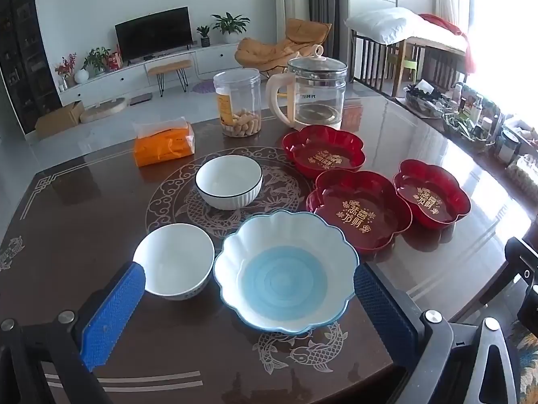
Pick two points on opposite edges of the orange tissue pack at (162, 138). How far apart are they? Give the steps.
Actual size ~ 9.0 cm
Endpoints: (159, 122), (166, 160)
Size in the image = sqrt((166 - 159)**2 + (160 - 122)**2) = 39 px
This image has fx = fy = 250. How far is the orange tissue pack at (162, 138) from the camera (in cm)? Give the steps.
Depth = focal length * actual size / size in the image = 250 * 9.0 / 39 = 57.7 cm
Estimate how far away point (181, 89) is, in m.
2.557
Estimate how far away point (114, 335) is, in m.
0.076
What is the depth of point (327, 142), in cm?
55.5
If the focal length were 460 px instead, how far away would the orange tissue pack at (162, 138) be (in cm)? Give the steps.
Depth = focal length * actual size / size in the image = 460 * 9.0 / 39 = 106.2 cm
